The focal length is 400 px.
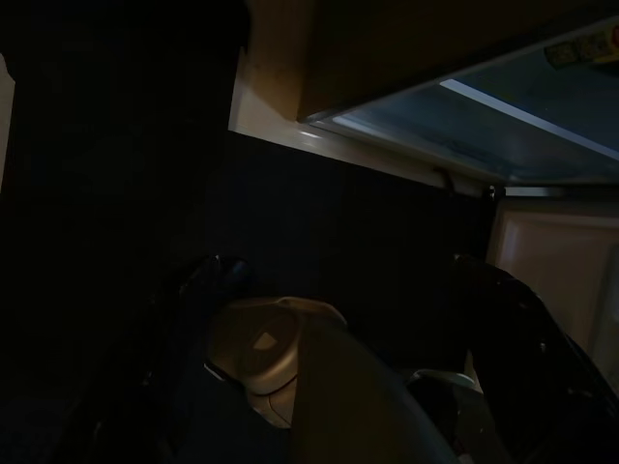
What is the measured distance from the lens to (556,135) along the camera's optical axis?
534mm

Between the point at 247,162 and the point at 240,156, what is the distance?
1.6 centimetres

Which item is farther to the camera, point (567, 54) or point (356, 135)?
point (356, 135)

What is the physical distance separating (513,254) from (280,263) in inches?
19.75

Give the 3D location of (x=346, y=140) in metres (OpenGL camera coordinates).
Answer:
(0.064, 0.168, -0.737)

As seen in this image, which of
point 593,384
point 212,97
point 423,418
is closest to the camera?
point 593,384

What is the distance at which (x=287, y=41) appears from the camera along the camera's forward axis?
26.55 inches

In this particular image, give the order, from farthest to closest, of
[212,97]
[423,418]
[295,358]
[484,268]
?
[212,97] > [295,358] > [423,418] > [484,268]

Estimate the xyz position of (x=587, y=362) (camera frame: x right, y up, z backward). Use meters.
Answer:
(0.051, -0.024, -0.071)

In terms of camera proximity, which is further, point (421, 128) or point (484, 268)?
point (421, 128)

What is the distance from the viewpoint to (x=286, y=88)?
680mm

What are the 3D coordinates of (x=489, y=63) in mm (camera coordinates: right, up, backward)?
(154, 144, -337)

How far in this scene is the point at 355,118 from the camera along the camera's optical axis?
65.2 centimetres

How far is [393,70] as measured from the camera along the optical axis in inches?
17.21

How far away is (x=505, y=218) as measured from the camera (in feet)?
2.78

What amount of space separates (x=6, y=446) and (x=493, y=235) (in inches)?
37.32

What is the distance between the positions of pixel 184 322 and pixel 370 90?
1.488ft

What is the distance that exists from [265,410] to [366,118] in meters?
0.49

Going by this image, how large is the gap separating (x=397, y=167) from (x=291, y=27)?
33.0 cm

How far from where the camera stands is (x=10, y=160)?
1.735ft

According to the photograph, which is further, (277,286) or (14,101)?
(277,286)

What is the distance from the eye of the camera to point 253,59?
65.1 centimetres

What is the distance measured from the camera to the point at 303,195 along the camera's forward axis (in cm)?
70.8
